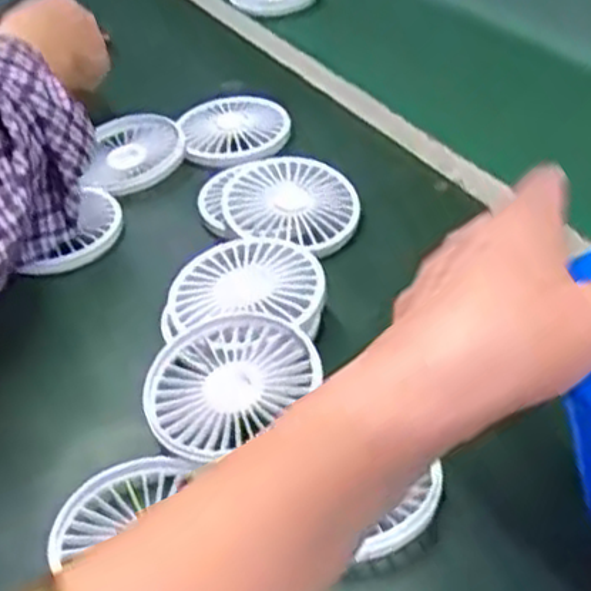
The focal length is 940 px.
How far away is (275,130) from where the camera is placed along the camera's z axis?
0.726 meters

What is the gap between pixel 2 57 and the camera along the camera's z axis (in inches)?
21.35

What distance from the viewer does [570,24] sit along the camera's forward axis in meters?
1.093

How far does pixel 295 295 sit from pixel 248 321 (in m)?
0.039

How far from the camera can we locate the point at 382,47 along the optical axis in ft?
3.232

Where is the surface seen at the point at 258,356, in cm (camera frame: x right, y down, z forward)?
(-1.9, 3.2, 49.4)

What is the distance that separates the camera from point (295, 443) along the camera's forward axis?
286 mm

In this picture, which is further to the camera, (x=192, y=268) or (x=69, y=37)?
(x=69, y=37)

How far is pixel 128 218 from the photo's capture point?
656 mm

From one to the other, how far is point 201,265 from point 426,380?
0.950 feet

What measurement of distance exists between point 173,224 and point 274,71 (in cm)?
19.2

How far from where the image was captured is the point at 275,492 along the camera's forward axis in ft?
0.930

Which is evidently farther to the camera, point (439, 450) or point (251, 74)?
point (251, 74)

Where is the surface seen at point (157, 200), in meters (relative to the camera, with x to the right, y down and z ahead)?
(-0.099, -0.068, 0.667)

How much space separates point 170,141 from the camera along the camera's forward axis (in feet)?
2.271

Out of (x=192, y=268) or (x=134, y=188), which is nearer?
(x=192, y=268)

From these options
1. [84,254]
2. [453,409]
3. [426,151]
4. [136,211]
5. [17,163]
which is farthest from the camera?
[426,151]

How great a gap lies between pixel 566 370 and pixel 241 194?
35.5 centimetres

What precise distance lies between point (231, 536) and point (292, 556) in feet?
0.075

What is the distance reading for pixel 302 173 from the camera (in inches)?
24.78

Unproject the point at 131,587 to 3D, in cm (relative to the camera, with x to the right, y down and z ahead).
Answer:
(-4.8, 8.6, 28.0)

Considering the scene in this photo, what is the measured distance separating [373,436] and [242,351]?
0.215 m

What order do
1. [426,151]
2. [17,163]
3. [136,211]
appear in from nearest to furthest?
[17,163] < [136,211] < [426,151]
